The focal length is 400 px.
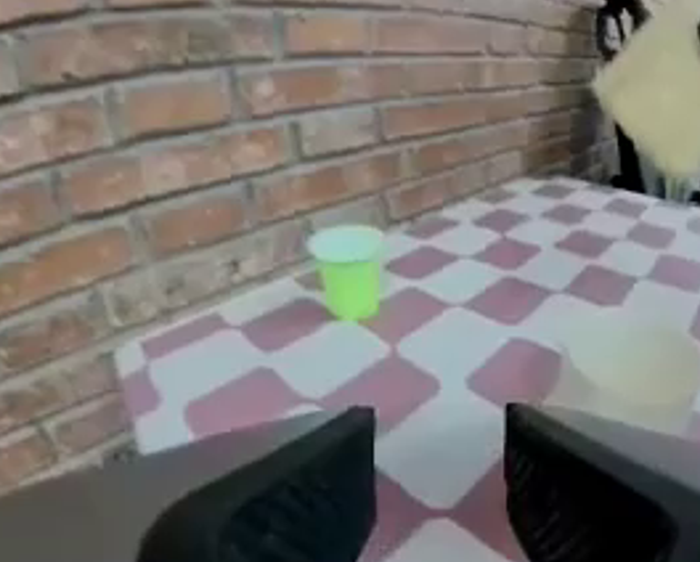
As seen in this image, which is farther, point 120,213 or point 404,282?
point 404,282

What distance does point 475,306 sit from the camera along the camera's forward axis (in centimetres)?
41.5

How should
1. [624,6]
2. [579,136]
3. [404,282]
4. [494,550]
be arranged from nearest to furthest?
[494,550], [404,282], [624,6], [579,136]

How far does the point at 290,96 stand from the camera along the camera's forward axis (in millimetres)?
435

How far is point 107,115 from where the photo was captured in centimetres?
34.2

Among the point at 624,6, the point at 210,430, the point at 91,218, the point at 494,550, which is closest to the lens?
the point at 494,550

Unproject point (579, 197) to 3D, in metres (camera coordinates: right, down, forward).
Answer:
(0.419, -0.148, 0.646)

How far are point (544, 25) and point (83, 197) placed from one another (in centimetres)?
82.7

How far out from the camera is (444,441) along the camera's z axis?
28.1cm

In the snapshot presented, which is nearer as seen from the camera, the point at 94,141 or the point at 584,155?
the point at 94,141

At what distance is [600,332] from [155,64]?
0.438 m

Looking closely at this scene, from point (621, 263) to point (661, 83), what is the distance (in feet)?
1.233

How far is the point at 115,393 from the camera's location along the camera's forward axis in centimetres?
44.0

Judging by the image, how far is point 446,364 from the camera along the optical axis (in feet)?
1.140

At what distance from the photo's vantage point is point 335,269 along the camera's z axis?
38.4 cm

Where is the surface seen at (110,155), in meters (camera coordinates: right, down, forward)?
(-0.231, -0.111, 0.358)

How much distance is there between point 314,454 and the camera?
0.336 feet

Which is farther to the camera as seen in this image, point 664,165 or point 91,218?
point 91,218

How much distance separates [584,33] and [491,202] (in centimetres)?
55.7

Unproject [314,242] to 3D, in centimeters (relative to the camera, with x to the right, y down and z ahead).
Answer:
(-3.6, -3.8, 40.9)

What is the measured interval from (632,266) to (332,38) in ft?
1.553

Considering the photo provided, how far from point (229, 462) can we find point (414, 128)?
1.791 feet

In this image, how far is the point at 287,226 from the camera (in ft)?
1.626
